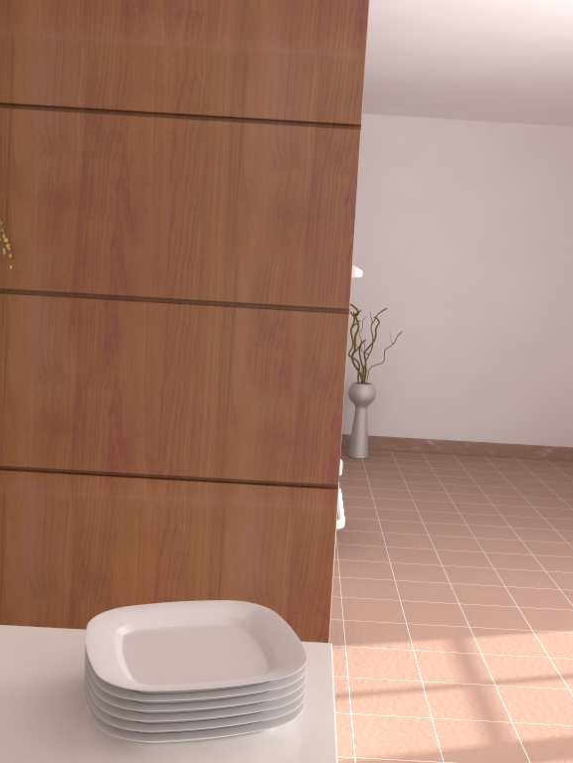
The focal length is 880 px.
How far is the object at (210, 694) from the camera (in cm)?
96.0
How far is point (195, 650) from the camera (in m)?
0.95
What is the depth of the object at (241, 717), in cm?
96.2
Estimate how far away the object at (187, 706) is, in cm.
96.1
